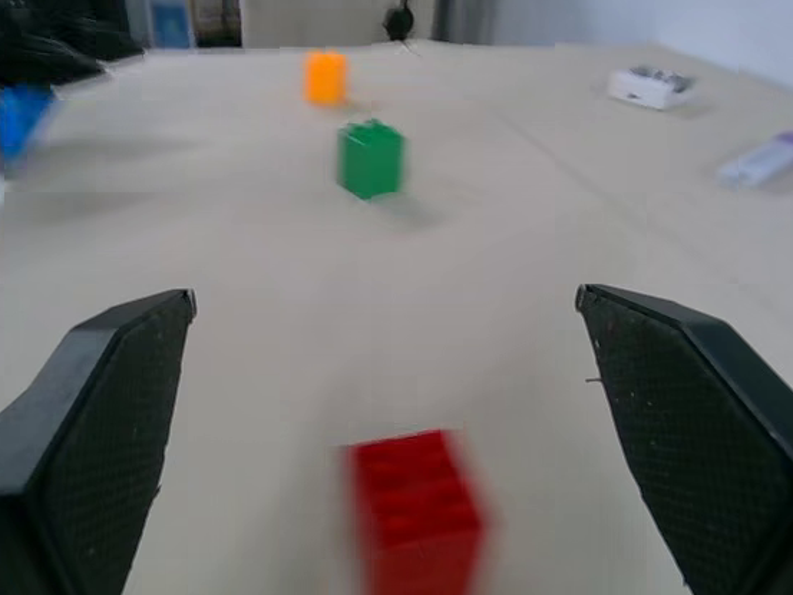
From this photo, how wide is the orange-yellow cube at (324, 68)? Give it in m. 0.038 meters
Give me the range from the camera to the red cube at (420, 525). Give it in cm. 13.8 centimeters
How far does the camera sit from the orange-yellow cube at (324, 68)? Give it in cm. 53.3 centimeters
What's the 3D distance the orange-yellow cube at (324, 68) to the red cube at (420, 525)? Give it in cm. 46.6 centimeters
